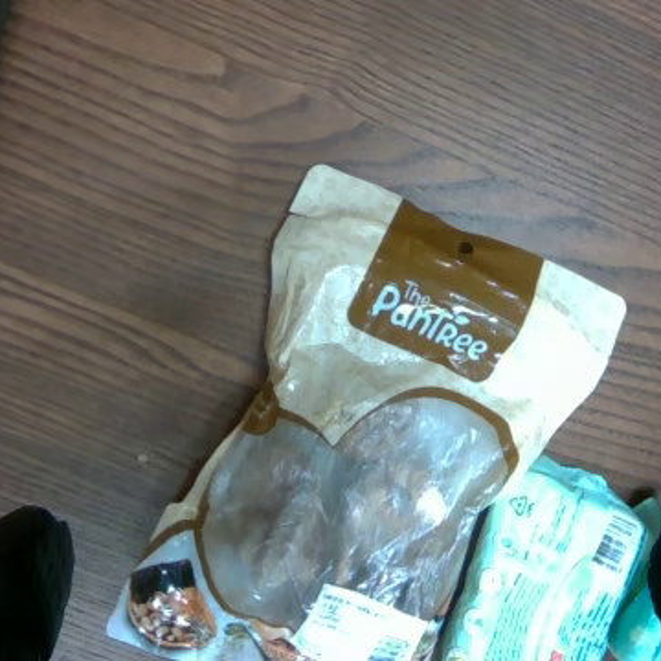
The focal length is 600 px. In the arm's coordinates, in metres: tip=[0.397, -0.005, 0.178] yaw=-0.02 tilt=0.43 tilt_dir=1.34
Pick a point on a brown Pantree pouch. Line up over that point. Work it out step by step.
Brown Pantree pouch: pixel (443, 338)
Where the gripper would land: (315, 401)
Error right in the picture ≈ 0.054 m
Error up in the picture ≈ 0.025 m
Picture right, in the arm's axes = (cos(yaw), sin(yaw)) = (cos(-0.02), sin(-0.02)) = (1.000, -0.020)
Picture up, in the arm's axes = (-sin(yaw), cos(yaw)) = (0.020, 1.000)
Move = error right × picture right + error up × picture up = 0.054 × (1.000, -0.020) + 0.025 × (0.020, 1.000) = (0.054, 0.024) m
Goal = tip + move = (0.397, -0.005) + (0.054, 0.024) = (0.451, 0.019) m
Distance to move = √(0.054² + 0.024²) = 0.059 m
Lined up to begin with (within 0.02 m)? 0.059 ≥ 0.02, so no
